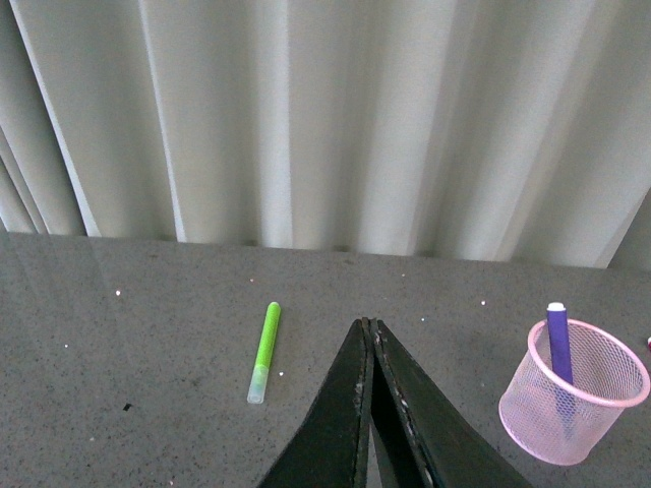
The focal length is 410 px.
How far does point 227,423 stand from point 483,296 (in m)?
0.37

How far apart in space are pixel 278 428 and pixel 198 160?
0.36 meters

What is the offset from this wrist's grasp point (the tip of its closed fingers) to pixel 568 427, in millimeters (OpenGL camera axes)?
(185, -120, -219)

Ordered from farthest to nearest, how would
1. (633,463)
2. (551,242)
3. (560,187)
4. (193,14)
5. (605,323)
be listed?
1. (551,242)
2. (560,187)
3. (605,323)
4. (193,14)
5. (633,463)

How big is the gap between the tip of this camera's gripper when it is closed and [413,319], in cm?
41.7

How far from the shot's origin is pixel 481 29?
1.553 ft

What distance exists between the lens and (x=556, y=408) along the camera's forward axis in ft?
1.05

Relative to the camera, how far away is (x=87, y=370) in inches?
16.12

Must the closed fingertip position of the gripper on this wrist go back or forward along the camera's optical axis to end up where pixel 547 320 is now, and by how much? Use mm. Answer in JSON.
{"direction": "forward", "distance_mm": 246}

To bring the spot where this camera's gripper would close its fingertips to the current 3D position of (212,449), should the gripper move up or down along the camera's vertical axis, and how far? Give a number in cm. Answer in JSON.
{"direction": "down", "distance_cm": 15.1}

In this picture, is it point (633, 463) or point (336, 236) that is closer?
point (633, 463)

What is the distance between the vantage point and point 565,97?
1.627 feet

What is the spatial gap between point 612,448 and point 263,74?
1.728ft

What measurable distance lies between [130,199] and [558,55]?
59.9cm

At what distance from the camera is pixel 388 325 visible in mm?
491

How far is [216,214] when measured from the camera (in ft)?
1.99

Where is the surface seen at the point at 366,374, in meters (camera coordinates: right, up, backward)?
(0.008, -0.024, -0.077)

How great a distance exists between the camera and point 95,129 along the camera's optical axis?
53.0cm

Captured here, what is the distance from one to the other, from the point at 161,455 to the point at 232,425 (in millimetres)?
62

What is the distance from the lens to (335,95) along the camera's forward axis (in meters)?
0.49

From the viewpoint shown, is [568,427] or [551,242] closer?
[568,427]

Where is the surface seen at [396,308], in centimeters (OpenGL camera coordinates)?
(9.0, -7.5, -51.8)

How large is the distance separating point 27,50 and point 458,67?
0.49 meters

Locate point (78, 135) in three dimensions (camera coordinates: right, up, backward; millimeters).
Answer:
(-319, 148, -521)

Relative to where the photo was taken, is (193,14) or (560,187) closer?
(193,14)

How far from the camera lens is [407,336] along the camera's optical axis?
47.7 centimetres

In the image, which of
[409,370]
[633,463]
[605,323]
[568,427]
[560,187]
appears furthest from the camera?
[560,187]
